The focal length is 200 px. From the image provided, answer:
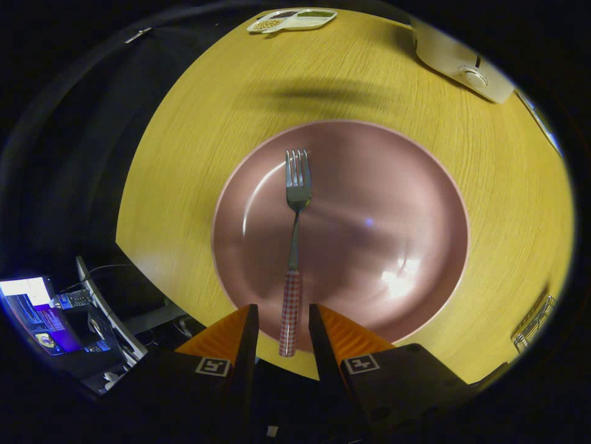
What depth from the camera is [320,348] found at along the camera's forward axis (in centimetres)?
8.6

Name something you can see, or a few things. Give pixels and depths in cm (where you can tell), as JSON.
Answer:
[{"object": "pink plate", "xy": [414, 185], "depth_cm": 14.0}, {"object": "fork", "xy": [293, 246]}, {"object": "wire holder", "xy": [532, 320]}]

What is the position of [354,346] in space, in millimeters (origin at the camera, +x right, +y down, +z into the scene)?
(32, 73, 82)

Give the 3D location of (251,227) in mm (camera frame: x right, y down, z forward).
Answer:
(-40, 5, 180)

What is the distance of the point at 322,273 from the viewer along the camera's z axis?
165 millimetres

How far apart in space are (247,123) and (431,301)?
0.260 m

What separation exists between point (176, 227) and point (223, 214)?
0.104 metres

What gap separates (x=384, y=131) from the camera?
12.6 cm

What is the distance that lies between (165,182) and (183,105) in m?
0.150

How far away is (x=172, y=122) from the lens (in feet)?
0.765

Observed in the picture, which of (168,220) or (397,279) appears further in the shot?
(168,220)

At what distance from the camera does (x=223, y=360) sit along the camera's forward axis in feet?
0.202

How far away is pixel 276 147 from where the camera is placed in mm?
155

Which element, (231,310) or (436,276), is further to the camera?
(231,310)

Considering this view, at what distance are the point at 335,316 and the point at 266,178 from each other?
137 mm

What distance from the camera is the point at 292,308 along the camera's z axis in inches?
5.26

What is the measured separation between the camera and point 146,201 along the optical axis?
0.806ft

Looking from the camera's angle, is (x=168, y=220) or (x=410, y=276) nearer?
(x=410, y=276)
